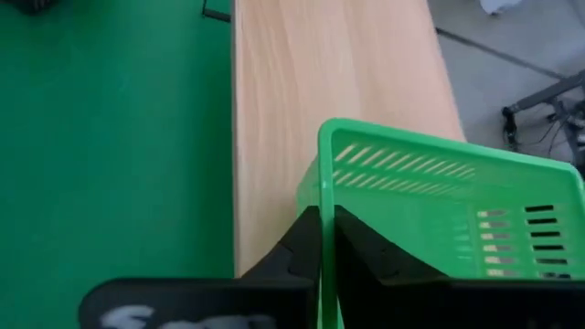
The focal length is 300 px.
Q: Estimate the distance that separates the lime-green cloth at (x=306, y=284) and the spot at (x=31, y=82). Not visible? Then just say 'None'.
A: None
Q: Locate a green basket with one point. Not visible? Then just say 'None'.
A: (x=430, y=210)
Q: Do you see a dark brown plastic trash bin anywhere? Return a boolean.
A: false
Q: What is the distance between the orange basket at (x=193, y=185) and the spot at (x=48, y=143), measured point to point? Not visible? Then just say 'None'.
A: None
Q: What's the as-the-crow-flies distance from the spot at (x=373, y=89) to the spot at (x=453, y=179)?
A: about 89mm
